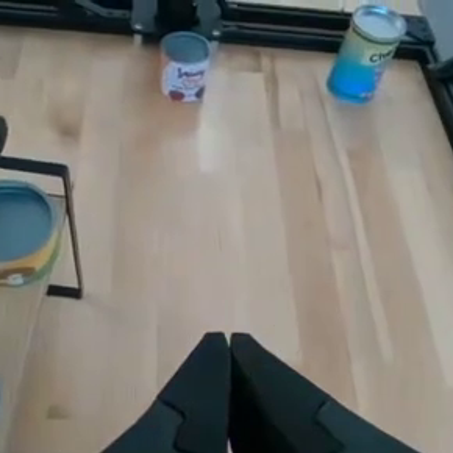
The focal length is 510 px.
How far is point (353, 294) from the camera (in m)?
0.534
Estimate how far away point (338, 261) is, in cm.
55.3
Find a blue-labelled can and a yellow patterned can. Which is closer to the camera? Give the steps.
Blue-labelled can: at (378, 28), depth ≈ 61.9 cm
Yellow patterned can: at (7, 225), depth ≈ 32.9 cm
Comparison: 32.9 < 61.9
Closer to the camera: yellow patterned can
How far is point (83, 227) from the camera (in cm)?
54.4
